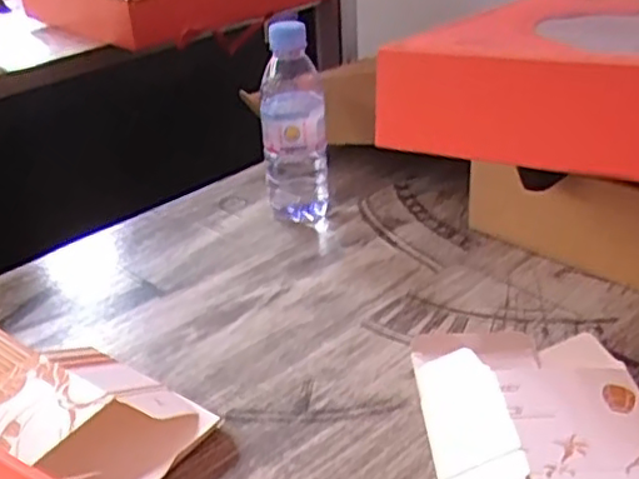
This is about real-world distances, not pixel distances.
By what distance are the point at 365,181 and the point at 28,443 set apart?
457 mm

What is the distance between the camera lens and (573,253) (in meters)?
0.612

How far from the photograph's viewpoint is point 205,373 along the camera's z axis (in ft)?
1.742

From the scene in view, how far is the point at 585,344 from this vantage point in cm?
48.9

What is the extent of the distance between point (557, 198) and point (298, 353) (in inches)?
9.05

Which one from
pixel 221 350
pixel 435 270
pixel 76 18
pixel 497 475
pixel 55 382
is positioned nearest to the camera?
pixel 497 475

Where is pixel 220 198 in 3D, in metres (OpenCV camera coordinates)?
(-0.103, -0.043, 0.781)

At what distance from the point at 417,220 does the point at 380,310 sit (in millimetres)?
148

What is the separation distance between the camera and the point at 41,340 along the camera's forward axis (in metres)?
0.586

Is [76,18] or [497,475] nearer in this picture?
[497,475]

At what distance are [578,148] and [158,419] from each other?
307 millimetres

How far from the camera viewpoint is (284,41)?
0.644m

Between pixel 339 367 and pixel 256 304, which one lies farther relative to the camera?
pixel 256 304

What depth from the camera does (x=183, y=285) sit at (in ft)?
2.081

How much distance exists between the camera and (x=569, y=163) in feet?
1.562

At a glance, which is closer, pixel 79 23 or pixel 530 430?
pixel 530 430

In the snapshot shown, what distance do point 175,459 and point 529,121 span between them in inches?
11.76

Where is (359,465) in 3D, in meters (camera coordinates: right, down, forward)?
(0.024, 0.135, 0.451)

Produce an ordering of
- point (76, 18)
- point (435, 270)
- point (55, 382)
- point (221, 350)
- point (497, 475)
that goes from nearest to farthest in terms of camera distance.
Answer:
point (497, 475) → point (55, 382) → point (221, 350) → point (435, 270) → point (76, 18)

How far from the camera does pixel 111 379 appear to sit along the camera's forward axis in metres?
0.507

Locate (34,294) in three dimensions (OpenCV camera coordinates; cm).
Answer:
(-23.8, 4.6, 61.8)

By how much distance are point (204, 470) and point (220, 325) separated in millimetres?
149

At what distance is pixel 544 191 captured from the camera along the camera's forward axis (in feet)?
1.906
